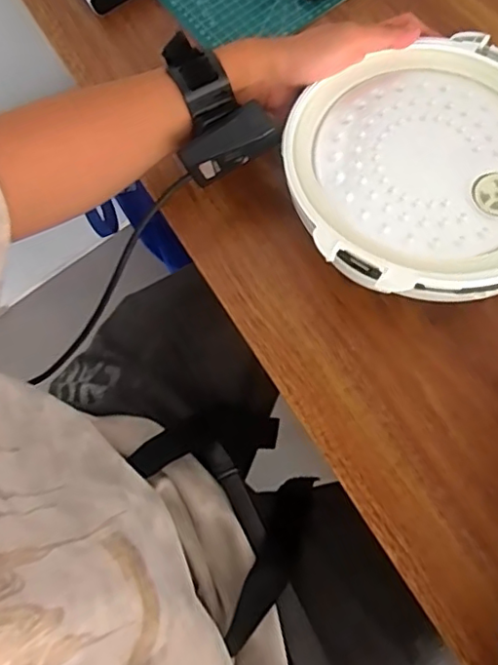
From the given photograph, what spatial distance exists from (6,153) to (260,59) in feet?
0.61

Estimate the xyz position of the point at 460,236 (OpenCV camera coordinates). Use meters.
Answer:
(0.139, -0.064, 0.360)

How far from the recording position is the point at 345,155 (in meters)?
0.38

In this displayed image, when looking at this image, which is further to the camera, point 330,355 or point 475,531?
point 330,355

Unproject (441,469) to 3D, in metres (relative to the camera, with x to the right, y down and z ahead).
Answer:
(0.125, 0.083, 0.382)

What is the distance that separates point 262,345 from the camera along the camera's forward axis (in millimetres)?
421

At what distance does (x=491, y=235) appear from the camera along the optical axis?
1.174 feet

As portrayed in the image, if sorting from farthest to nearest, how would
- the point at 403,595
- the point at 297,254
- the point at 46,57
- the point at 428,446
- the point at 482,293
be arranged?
the point at 46,57 → the point at 403,595 → the point at 297,254 → the point at 428,446 → the point at 482,293

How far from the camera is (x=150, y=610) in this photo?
0.33m

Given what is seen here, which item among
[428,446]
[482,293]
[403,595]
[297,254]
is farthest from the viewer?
[403,595]

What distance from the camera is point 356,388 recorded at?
0.40m

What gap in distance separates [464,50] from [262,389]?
1.371 feet

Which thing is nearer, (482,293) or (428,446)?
(482,293)

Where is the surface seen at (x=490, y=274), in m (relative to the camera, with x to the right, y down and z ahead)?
(0.148, -0.037, 0.337)

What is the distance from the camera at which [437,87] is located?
39.4 cm

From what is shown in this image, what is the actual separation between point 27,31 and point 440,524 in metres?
0.70

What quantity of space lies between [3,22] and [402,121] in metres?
0.55

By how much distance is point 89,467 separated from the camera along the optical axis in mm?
399

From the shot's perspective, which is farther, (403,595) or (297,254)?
(403,595)

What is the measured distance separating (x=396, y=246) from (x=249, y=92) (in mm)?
160

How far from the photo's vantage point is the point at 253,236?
17.32 inches

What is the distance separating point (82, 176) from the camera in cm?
39.7

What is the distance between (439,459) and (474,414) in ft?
0.12
